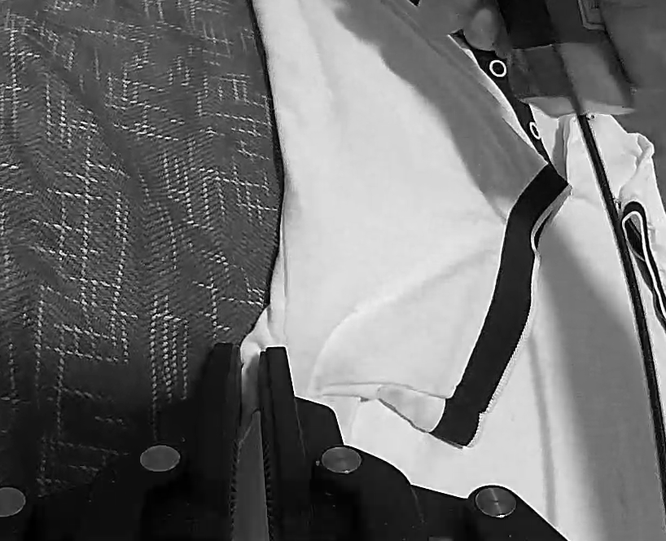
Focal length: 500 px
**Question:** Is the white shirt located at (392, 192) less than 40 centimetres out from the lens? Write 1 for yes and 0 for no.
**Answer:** 1

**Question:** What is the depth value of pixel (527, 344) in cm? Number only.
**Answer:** 19.8

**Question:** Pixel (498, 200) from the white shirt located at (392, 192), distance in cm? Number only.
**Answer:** 6.7

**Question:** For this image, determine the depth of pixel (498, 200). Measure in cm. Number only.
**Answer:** 21.2

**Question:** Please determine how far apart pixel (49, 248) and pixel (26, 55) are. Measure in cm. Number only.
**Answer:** 5.9

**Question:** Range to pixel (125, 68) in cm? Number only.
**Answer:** 13.1

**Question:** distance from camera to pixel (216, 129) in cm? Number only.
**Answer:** 14.3

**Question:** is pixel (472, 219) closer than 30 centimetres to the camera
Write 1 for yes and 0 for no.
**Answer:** 1

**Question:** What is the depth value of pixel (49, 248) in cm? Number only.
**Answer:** 10.0

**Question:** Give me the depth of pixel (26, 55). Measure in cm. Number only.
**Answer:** 11.0

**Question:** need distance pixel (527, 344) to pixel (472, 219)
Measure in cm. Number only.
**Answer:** 5.7

